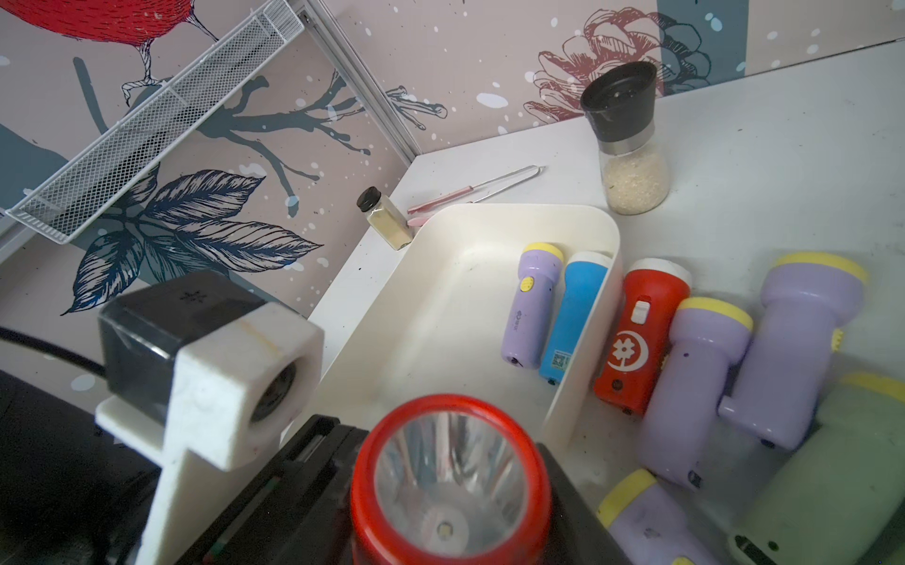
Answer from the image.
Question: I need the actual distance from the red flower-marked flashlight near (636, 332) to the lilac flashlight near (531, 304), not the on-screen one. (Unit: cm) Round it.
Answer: about 9 cm

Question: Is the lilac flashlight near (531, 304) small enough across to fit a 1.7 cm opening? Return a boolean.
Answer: false

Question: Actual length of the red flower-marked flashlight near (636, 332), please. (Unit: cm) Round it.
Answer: about 12 cm

